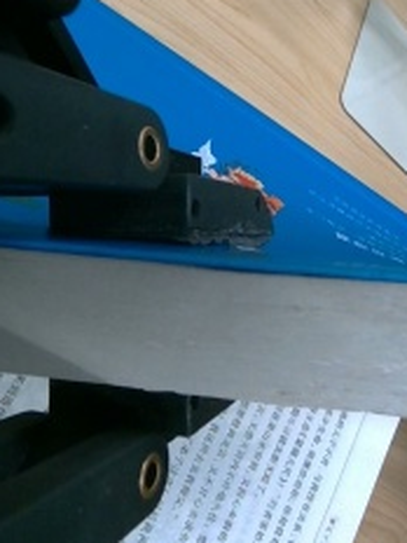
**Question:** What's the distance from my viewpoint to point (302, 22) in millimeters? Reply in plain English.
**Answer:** 319mm or so.

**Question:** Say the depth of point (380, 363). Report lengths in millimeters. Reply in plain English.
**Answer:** Depth: 73mm.

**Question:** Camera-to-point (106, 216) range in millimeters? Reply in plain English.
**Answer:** Its depth is about 83mm.

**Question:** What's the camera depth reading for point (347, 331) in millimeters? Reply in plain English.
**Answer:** The camera is 73mm from point (347, 331).

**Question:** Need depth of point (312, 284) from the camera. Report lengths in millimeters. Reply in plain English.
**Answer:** I'd say 73mm.

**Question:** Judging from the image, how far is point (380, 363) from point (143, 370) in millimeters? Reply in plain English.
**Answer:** About 34mm apart.

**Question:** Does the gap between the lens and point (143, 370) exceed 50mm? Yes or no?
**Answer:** Yes

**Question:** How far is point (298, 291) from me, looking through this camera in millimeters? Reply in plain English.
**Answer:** The depth is 73mm.

